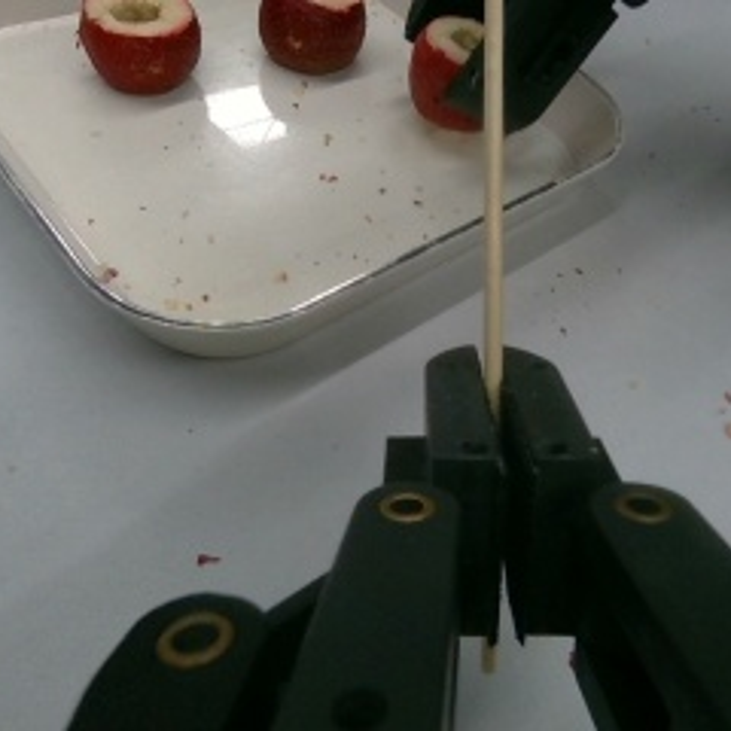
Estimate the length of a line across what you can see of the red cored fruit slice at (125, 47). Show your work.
Actual size ≈ 2.8 cm
Opposite edges: (83, 47), (199, 47)
Apparent size = 199 − 83 = 116 px
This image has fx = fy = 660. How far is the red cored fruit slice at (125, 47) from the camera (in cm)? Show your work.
Depth = focal length × actual size / apparent size = 660 × 2.8 / 116 = 15.9 cm
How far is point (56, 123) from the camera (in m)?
0.17
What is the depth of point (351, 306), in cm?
14.2
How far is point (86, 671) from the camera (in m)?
0.10
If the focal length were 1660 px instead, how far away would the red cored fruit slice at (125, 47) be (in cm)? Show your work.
Depth = focal length × actual size / apparent size = 1660 × 2.8 / 116 = 40.1 cm
